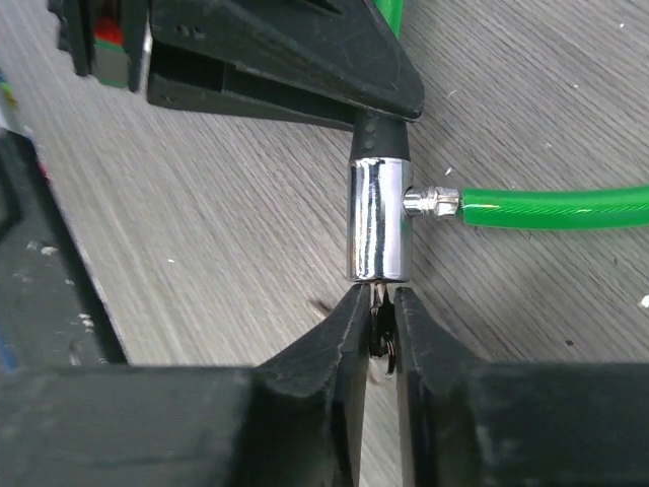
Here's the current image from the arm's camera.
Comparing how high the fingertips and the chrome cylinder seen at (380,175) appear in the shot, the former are lower.
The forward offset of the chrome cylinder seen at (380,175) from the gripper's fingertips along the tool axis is 1 inch.
